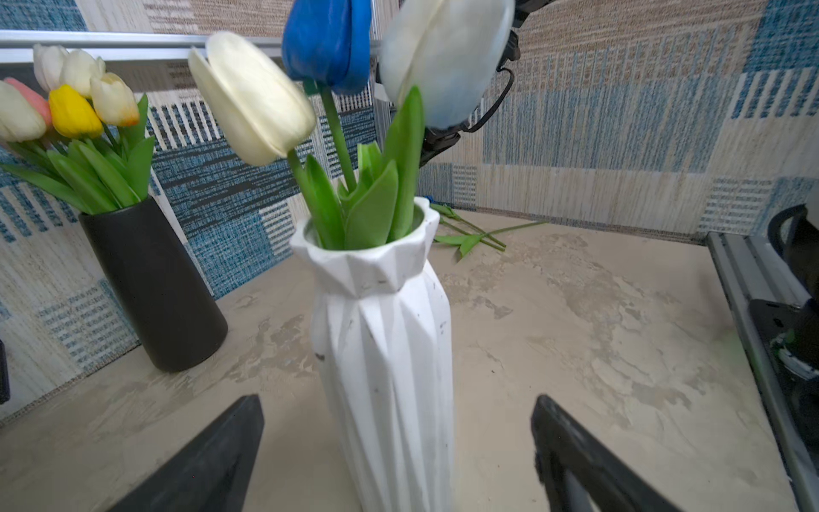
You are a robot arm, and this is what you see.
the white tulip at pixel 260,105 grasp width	29 millimetres.
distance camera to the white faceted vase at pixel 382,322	127 millimetres.
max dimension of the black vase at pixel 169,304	208 millimetres.
